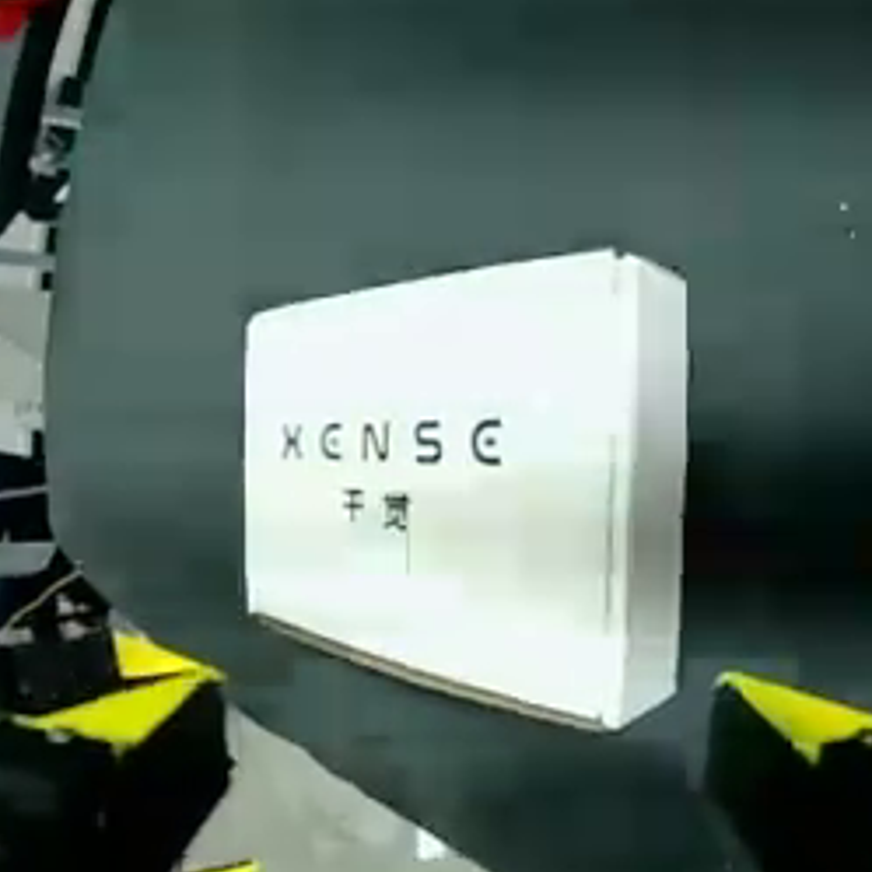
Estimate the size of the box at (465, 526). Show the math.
Actual size ≈ 14.9 cm
Edges: (465, 271), (465, 695)
Size in pixels = 695 - 271 = 424 px
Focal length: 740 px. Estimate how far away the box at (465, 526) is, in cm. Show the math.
Depth = focal length * actual size / size in pixels = 740 * 14.9 / 424 = 26.0 cm
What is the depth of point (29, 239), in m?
2.316
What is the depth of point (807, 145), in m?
0.208
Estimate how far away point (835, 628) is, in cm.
19.8
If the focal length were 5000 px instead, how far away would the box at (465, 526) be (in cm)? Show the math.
Depth = focal length * actual size / size in pixels = 5000 * 14.9 / 424 = 175.7 cm
